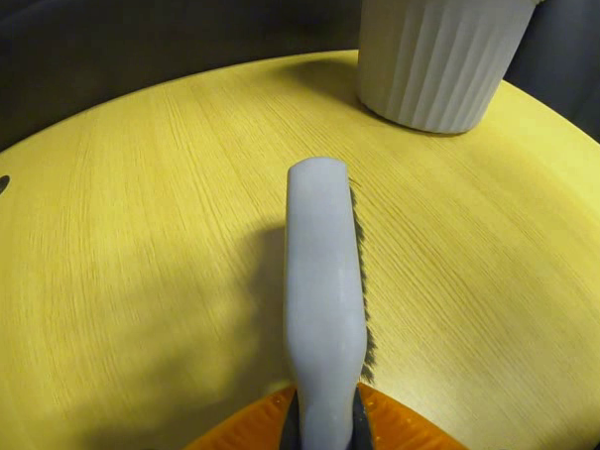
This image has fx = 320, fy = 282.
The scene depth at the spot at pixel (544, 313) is 18 centimetres.
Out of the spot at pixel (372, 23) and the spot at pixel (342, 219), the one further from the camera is the spot at pixel (372, 23).
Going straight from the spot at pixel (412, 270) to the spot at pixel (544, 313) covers 12 centimetres.
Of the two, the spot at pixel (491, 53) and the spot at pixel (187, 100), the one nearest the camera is the spot at pixel (491, 53).
